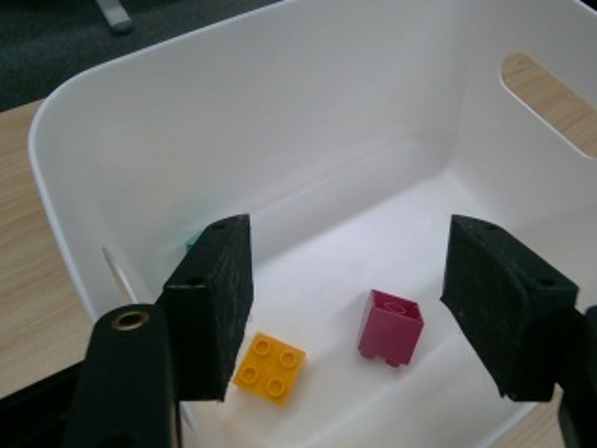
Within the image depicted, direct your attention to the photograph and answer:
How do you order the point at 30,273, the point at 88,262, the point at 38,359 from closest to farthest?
the point at 88,262
the point at 38,359
the point at 30,273

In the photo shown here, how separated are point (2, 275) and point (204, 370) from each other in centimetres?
26.2

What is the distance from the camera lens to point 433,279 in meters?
0.28

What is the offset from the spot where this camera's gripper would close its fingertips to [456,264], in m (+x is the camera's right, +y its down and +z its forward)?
(0.026, 0.002, -0.014)

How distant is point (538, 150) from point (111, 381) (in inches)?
10.80

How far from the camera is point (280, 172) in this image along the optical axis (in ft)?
0.94

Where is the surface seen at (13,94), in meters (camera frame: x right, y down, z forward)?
(-0.803, -0.366, 1.158)

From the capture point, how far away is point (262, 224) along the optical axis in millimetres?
288

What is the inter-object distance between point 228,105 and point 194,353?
16.2cm

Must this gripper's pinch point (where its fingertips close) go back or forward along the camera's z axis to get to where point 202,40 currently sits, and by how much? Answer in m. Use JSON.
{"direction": "forward", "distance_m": 0.062}

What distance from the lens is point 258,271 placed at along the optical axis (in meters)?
0.28

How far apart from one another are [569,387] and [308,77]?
20.1cm

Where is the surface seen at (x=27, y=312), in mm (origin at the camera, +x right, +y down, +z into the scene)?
(-171, 56, 258)

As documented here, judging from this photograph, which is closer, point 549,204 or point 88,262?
point 88,262

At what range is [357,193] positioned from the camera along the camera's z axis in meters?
0.31

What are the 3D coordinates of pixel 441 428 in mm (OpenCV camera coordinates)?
(85, 122, 237)

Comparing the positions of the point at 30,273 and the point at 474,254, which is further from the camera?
the point at 30,273

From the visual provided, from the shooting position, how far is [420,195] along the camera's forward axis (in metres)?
0.31

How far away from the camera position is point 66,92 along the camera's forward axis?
153 millimetres

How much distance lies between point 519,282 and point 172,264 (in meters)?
0.23

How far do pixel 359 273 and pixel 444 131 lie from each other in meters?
0.13

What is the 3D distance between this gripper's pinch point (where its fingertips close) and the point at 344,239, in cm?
17.7

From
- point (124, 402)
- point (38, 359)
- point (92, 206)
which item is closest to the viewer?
point (124, 402)

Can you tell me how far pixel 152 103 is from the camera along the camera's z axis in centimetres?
18.4

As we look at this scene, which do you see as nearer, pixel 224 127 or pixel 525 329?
pixel 525 329

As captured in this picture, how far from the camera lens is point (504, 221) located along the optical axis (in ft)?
0.97

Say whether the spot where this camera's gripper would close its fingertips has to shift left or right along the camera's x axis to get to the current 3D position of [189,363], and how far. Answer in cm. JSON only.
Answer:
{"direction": "left", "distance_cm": 3.3}
